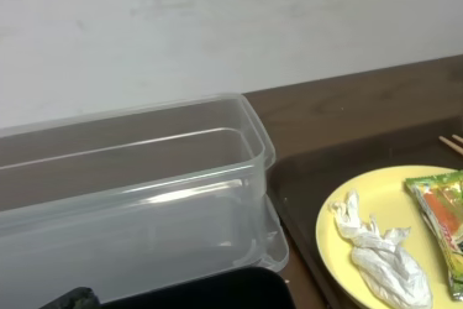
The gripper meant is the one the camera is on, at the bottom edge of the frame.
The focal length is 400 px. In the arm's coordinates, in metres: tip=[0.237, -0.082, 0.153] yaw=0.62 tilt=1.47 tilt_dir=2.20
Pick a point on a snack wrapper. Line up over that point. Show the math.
Snack wrapper: at (457, 218)
Going straight down, the gripper lands: below the image
Gap right in the image ≈ 0.144 m
Gap up in the image ≈ 0.204 m
Image right, in the arm's axes = (cos(yaw), sin(yaw)) = (cos(0.62), sin(0.62)) = (0.814, 0.581)
Image up, in the arm's axes = (-sin(yaw), cos(yaw)) = (-0.581, 0.814)
Move = gap right × image right + gap up × image up = 0.144 × (0.814, 0.581) + 0.204 × (-0.581, 0.814) = (-0.001, 0.250) m
Target = tip + move = (0.237, -0.082) + (-0.001, 0.250) = (0.236, 0.168) m
Length of the move = √((-0.001)² + 0.250²) = 0.250 m
Lined up before the move (within 0.02 m)? 0.250 ≥ 0.02, so no
